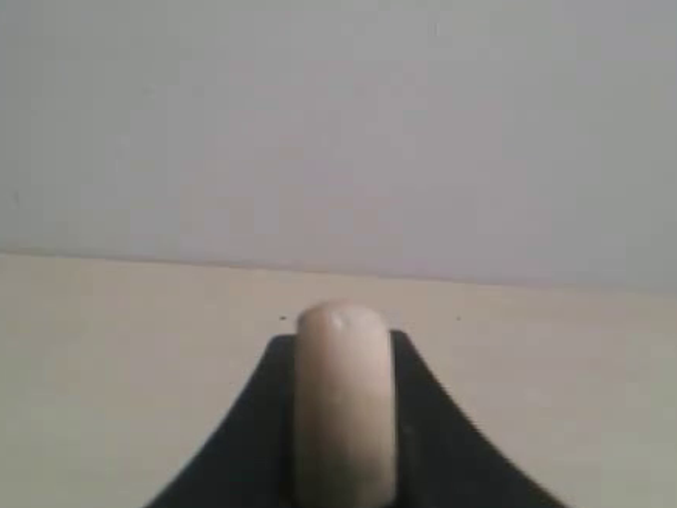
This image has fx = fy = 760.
> How far off is the spot at (637, 327) from whoever took this picture? No need to be exact. Don't use digits.
Five hundred six millimetres
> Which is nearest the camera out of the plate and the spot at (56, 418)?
Not in this picture
> distance from camera to the pale wooden handle? No need to be exact. Don't use digits.
Ninety-two millimetres
